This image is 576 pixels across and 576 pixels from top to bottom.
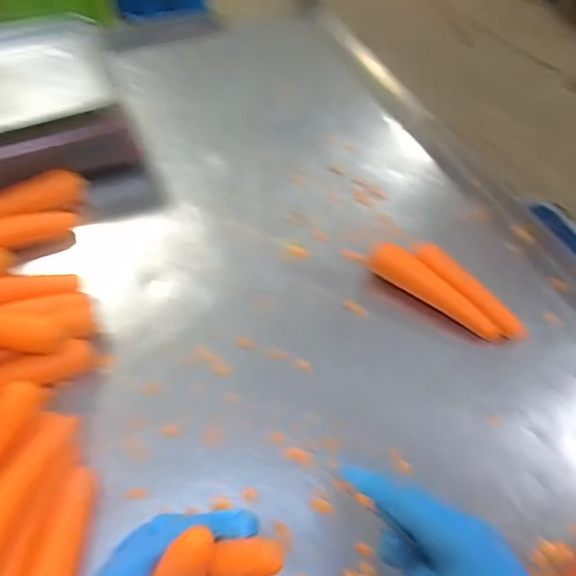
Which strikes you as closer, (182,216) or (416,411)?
(416,411)

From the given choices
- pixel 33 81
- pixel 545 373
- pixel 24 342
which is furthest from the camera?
pixel 33 81

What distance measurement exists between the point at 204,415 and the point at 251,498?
0.366ft

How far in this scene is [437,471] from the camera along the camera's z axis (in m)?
0.562

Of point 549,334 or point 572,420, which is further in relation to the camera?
point 549,334

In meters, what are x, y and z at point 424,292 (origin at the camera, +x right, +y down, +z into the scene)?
(0.188, 0.006, 0.676)

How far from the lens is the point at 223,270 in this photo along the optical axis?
2.273ft

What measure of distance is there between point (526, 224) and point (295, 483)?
51.1cm

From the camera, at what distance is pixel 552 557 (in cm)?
51.4

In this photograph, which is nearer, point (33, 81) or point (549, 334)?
point (549, 334)

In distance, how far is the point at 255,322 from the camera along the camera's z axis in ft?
2.137

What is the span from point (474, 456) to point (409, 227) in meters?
0.340

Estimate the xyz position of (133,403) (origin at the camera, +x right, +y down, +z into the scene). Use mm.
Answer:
(-183, 137, 582)

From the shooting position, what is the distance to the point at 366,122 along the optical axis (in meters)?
0.873

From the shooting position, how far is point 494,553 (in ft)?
1.079

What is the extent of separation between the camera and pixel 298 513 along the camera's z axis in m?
0.524

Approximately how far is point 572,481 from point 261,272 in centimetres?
45.2

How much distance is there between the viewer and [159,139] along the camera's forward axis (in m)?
0.792

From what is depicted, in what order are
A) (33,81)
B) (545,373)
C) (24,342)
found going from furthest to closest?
(33,81)
(545,373)
(24,342)

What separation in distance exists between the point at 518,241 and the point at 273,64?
21.74 inches

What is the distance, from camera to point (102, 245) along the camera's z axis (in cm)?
71.7

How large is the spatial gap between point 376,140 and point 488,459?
1.785 ft

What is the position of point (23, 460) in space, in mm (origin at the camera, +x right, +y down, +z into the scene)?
(-269, 176, 499)
